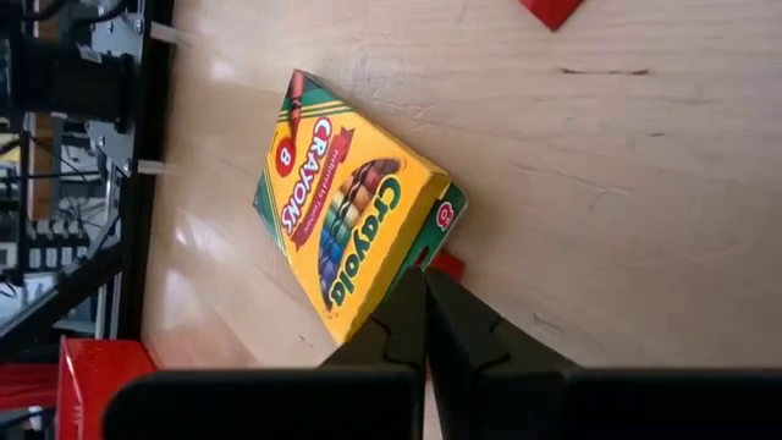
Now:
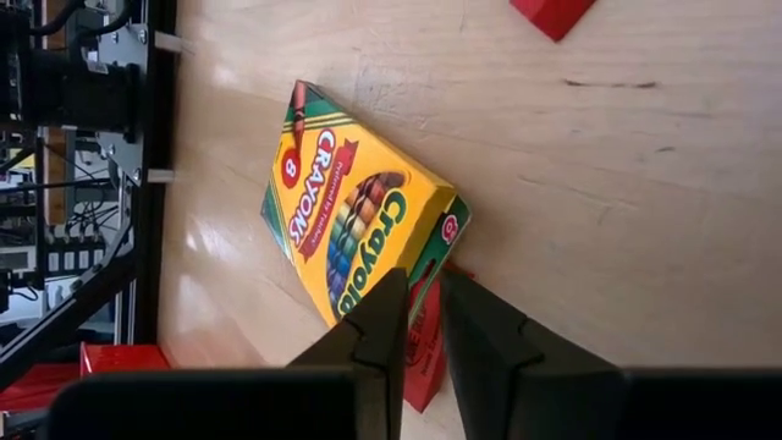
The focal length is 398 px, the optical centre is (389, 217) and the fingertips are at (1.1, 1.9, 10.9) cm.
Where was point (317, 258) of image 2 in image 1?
[309, 246]
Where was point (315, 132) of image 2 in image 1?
[312, 120]
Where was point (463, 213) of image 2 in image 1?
[459, 200]
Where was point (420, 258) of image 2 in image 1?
[414, 245]
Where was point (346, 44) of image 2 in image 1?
[345, 35]
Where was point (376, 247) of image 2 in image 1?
[370, 234]
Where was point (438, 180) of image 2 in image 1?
[433, 167]
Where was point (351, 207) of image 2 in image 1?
[345, 194]
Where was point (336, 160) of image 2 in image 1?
[332, 148]
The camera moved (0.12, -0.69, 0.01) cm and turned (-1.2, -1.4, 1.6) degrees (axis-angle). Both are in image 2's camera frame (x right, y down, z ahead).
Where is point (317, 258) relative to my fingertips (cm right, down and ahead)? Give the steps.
Same point in image 1: (309, 246)
Lens distortion: small
Without the rotation = (309, 246) rotated by (1.2, 1.4, -1.6) degrees = (320, 240)
Shift in y = 240 − 258 = -18 px
Pixels from centre = 240 − 217 = 23 px
Depth = (focal length × move down − pixels from centre × move ahead) ÷ shift = (398 × (-0.69) − 23 × 0.01) ÷ (-18) = (-274.62 − 0.23) ÷ (-18) = -274.85 ÷ (-18) = 15.3 cm
Right of the camera = (x − centre x) × depth ÷ focal length = (317 − 389) × 15.3 ÷ 398 = -2.8 cm
Down from the camera = (y − centre y) × depth ÷ focal length = (258 − 217) × 15.3 ÷ 398 = 1.6 cm
From the fingertips = (right, down, depth) − fingertips = (-2.8, 1.6, 15.3) − (1.1, 1.9, 10.9) = (-3.9, -0.3, 4.4) cm
Is that point where the fingertips would close? no
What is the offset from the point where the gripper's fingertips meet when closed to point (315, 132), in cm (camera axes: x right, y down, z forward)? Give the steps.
Same point in image 1: (312, 120)
Lens distortion: small
Without the rotation = (312, 120) rotated by (1.2, 1.4, -1.6) degrees = (319, 114)
Shift in y = 114 − 132 = -18 px
Pixels from centre = 114 − 217 = -103 px
Depth = (focal length × move down − pixels from centre × move ahead) ÷ shift = (398 × (-0.69) − (-103) × 0.01) ÷ (-18) = (-274.62 − (-1.03)) ÷ (-18) = -273.59 ÷ (-18) = 15.2 cm
Right of the camera = (x − centre x) × depth ÷ focal length = (315 − 389) × 15.2 ÷ 398 = -2.8 cm
Down from the camera = (y − centre y) × depth ÷ focal length = (132 − 217) × 15.2 ÷ 398 = -3.2 cm
From the fingertips = (right, down, depth) − fingertips = (-2.8, -3.2, 15.2) − (1.1, 1.9, 10.9) = (-3.9, -5.1, 4.3) cm
Is that point where the fingertips would close? no
